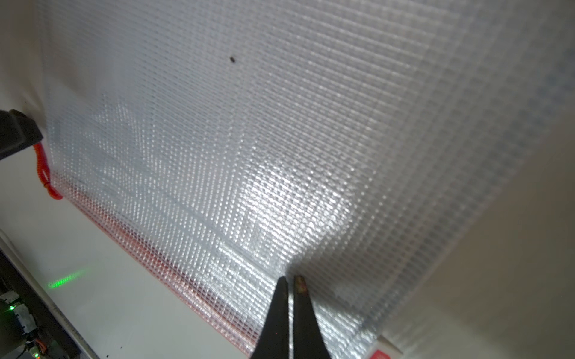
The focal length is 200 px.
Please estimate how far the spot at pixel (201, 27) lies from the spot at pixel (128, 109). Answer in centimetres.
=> Looks like 6.1 cm.
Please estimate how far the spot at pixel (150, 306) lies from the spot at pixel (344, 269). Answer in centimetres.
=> Looks like 16.8 cm.
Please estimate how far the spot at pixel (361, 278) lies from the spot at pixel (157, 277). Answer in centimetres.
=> Looks like 13.2 cm.
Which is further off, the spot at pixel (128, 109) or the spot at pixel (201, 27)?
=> The spot at pixel (128, 109) sits farther back.
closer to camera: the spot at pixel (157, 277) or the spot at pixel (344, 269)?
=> The spot at pixel (344, 269) is nearer.
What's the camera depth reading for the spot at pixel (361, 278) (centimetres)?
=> Roughly 7.8 cm.
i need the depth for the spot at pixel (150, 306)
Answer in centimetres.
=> Roughly 16.2 cm from the viewpoint.
